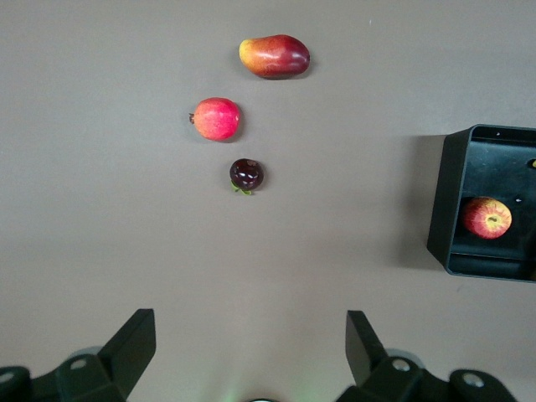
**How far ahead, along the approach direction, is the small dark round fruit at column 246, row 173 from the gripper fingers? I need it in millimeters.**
Looks like 415 millimeters.

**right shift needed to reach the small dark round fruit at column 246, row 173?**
no

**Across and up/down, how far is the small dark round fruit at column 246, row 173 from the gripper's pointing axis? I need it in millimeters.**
You'd move 33 millimeters to the left and 80 millimeters up.

